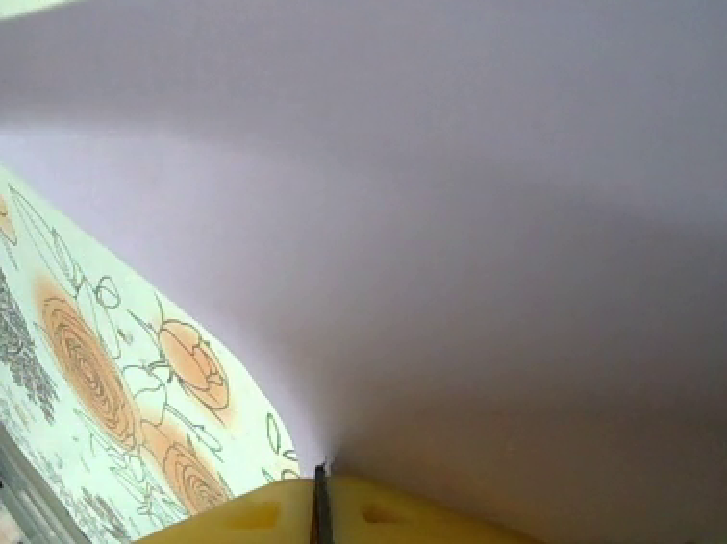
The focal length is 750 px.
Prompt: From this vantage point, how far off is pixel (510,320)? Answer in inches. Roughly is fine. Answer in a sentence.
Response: It's about 2 in away.

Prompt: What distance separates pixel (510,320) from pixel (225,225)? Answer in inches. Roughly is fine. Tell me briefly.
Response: Approximately 1 in.

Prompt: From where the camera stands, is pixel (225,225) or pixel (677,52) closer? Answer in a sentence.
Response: That's pixel (677,52).

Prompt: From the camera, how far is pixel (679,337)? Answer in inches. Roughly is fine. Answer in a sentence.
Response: The camera is 2 in from pixel (679,337).

